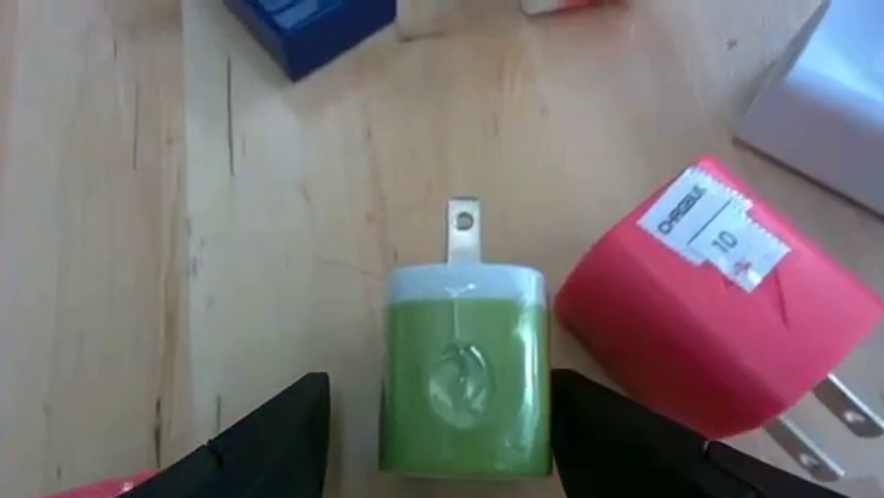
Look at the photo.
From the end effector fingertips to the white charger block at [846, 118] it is 4 inches.
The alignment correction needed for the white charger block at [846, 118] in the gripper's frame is 3 inches right and 2 inches up.
